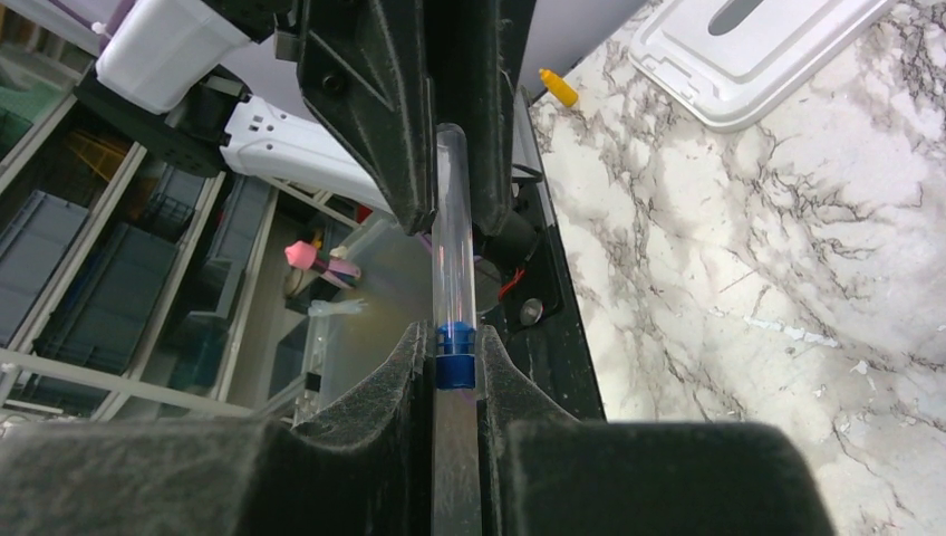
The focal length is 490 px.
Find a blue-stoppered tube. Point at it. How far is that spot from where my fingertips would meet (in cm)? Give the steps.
Where the fingertips would meet: pixel (458, 332), depth ≈ 14.9 cm
Blue-stoppered tube: pixel (454, 298), depth ≈ 14.5 cm
Forward = object depth - fingertip depth = 14.5 - 14.9 = -0.4 cm
Right of the fingertips ≈ -0.1 cm
Down from the fingertips ≈ -1.1 cm
Total distance = √(forward² + right² + down²) = √((-0.4)² + (-0.1)² + (-1.1)²) = 1.2 cm
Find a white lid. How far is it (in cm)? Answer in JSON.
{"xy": [727, 53], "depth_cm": 43.5}
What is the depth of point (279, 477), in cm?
3.4
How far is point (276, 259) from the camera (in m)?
2.536
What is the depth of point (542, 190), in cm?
58.2
